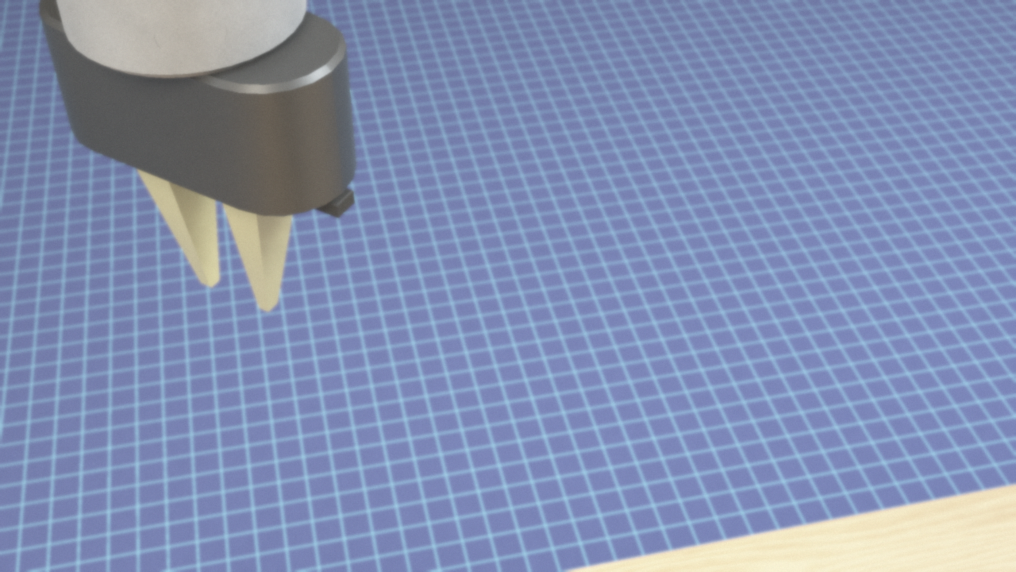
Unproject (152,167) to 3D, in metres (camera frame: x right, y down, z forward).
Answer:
(-0.115, -0.038, 0.394)

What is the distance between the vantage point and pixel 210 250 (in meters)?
0.452

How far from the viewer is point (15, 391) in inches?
60.34

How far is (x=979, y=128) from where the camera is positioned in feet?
6.502

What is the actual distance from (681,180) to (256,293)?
1479 millimetres

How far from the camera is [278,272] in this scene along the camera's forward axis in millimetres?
440

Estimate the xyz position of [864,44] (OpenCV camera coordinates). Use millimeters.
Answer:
(637, -431, 2172)

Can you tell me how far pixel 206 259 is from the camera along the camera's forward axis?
452 millimetres

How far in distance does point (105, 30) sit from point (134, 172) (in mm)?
1599

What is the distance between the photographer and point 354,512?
1398 millimetres

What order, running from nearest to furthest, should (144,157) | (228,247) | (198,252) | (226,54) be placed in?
(226,54), (144,157), (198,252), (228,247)

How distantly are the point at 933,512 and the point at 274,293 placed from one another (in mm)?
310

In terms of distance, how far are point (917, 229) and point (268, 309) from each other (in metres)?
1.508

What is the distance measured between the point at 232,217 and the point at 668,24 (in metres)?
1.901

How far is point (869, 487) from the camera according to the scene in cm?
143.3

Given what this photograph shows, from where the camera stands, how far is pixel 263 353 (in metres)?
1.586

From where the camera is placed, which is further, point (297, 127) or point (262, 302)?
point (262, 302)

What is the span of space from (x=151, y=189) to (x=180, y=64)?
0.090 meters

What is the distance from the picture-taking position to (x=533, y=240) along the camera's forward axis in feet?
5.778

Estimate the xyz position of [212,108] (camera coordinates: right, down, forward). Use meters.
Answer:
(-0.088, -0.053, 0.361)

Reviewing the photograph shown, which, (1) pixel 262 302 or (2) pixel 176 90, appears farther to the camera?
(1) pixel 262 302

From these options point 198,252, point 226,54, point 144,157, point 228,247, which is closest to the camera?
point 226,54
